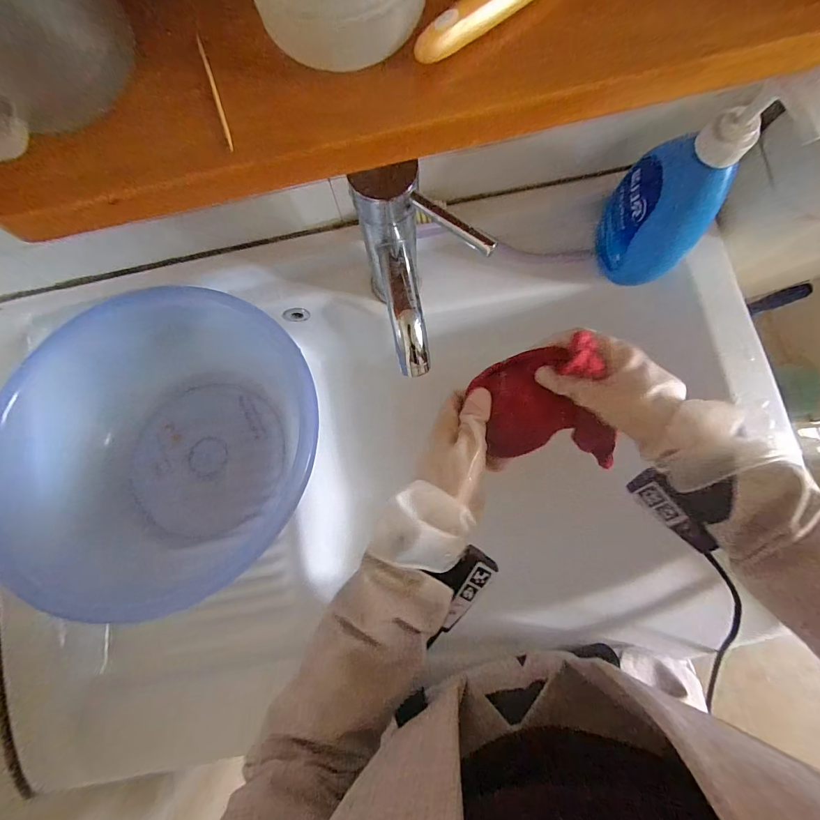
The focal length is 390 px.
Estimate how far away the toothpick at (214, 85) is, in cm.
16.8
